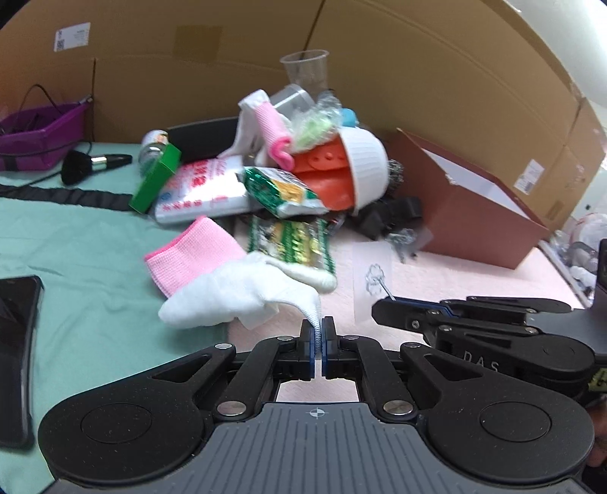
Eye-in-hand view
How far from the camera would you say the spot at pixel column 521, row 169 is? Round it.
54 centimetres

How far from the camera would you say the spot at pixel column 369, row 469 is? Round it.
4 centimetres

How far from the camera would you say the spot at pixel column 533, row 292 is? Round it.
42 centimetres

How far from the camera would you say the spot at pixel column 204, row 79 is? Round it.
35 centimetres

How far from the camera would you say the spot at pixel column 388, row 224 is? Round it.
35 centimetres

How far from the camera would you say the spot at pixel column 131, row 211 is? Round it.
26 centimetres

